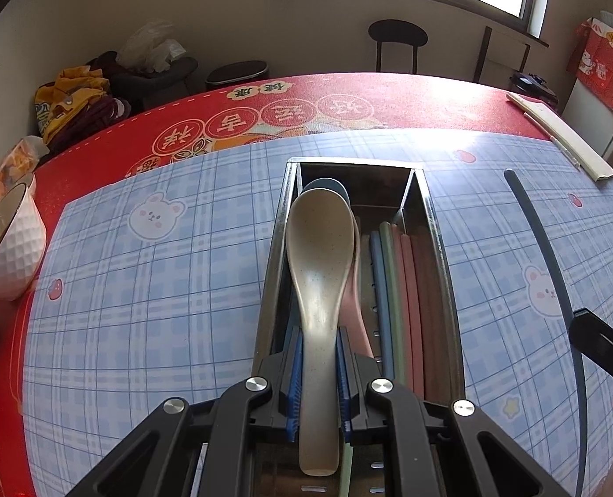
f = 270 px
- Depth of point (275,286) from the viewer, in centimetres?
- 13.0 cm.
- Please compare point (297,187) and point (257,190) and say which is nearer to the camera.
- Point (297,187).
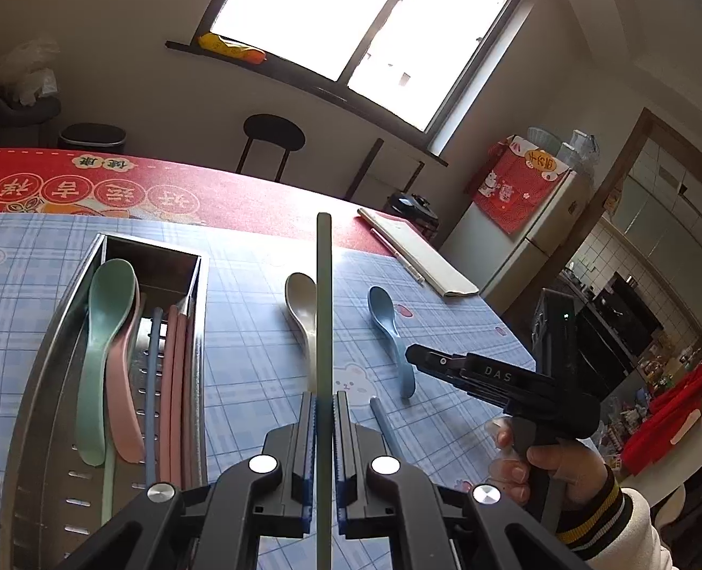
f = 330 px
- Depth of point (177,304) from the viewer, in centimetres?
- 24.0 cm.
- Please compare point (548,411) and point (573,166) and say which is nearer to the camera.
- Point (548,411).
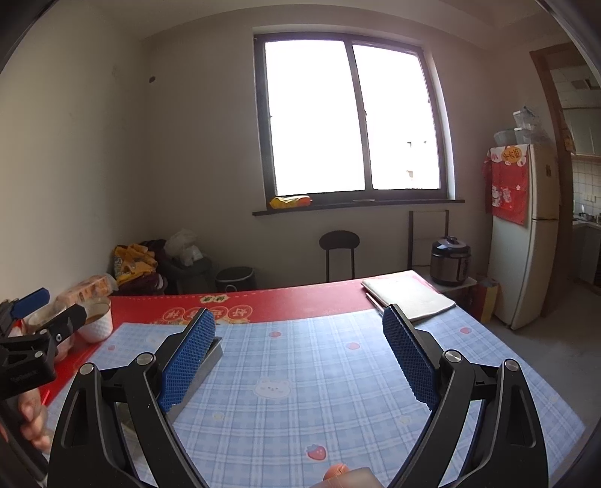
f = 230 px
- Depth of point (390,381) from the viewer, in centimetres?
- 32.8 cm.
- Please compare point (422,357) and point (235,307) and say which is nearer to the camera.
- Point (422,357).
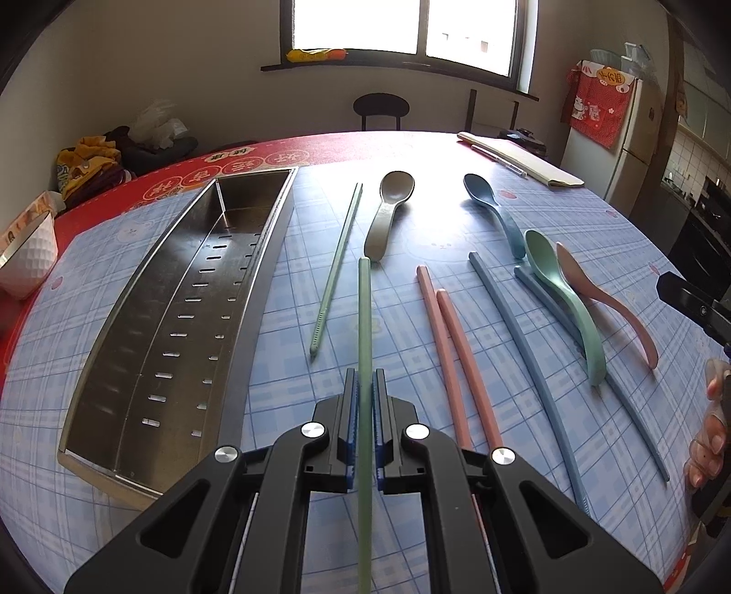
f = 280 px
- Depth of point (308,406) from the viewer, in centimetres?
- 13.3 cm.
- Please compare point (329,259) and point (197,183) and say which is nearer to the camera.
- Point (329,259).
